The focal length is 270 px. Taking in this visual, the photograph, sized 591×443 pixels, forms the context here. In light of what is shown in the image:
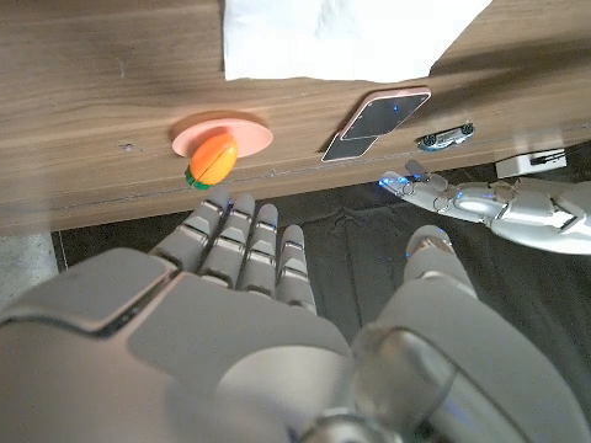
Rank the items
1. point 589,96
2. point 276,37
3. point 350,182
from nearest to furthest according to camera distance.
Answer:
point 276,37 < point 589,96 < point 350,182

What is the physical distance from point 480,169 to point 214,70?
86.1 centimetres

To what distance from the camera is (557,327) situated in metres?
0.796

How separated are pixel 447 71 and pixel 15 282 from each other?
907 millimetres

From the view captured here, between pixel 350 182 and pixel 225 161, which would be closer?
pixel 225 161

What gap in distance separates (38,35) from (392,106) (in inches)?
10.17

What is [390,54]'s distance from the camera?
0.194m

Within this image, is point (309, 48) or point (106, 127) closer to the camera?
point (309, 48)

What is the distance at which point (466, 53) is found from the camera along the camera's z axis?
0.730ft

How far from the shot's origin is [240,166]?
1.310ft

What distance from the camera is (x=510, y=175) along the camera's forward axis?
31.00 inches

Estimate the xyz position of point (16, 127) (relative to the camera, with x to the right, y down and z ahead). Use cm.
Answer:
(-20.8, -6.5, 19.4)

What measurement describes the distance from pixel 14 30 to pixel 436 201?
1.001 feet

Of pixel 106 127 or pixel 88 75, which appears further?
pixel 106 127

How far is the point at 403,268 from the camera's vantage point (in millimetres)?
747

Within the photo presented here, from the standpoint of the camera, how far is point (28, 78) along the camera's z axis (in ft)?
0.496

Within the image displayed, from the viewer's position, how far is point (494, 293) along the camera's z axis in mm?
789

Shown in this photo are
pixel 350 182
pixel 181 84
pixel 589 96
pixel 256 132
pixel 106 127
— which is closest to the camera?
pixel 181 84

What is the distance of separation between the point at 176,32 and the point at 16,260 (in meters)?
0.793

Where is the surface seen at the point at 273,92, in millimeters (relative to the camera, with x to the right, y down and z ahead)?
(-18, -95, 222)

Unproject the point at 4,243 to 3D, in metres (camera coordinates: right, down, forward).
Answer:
(-0.675, 0.046, 0.593)

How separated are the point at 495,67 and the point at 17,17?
0.332 metres

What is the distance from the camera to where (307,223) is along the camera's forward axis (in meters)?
0.743
